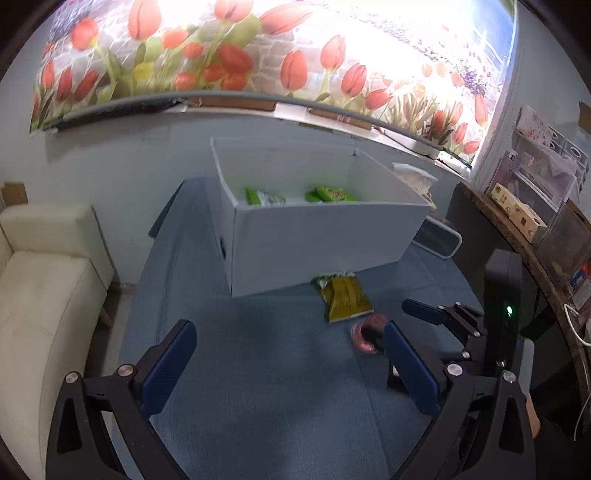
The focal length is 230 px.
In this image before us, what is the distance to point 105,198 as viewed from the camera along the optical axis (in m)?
0.500

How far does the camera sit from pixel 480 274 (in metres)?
1.045

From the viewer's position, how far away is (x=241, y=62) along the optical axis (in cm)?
33.5

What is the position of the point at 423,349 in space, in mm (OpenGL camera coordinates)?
(55, -39, -77)

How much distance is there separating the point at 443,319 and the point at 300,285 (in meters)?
0.178

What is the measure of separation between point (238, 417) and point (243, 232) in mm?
164

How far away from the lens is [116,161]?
1.435ft

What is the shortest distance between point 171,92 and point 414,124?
63.5cm

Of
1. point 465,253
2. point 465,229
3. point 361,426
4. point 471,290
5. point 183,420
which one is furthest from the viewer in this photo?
point 465,253

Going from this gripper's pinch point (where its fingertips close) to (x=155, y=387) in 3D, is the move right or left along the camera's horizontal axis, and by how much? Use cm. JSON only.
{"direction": "left", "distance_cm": 5.0}

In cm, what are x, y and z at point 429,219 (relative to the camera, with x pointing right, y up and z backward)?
(26.9, 7.0, -38.1)

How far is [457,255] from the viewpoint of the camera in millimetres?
925

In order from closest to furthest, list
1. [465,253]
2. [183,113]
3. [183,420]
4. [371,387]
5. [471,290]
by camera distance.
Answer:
[183,420] < [371,387] < [471,290] < [183,113] < [465,253]

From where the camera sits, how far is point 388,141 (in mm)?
586

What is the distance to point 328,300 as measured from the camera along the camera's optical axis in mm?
266

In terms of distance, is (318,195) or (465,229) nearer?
(318,195)

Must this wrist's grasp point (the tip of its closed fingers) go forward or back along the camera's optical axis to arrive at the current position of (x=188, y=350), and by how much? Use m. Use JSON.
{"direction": "back", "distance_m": 0.036}

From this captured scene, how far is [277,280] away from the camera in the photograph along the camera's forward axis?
260 mm

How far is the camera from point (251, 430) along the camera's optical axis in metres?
0.152

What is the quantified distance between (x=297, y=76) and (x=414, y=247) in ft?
1.454

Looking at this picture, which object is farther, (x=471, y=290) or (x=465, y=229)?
(x=465, y=229)

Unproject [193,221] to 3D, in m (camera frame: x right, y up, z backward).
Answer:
(-0.154, 0.053, -0.331)

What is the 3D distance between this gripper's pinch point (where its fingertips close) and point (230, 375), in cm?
11.2

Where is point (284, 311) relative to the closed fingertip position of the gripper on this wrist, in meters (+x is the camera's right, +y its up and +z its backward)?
(-0.008, -0.029, -0.122)

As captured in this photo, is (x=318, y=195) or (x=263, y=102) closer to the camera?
(x=318, y=195)

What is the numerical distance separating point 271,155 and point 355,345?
312 mm

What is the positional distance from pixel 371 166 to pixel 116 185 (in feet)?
2.165
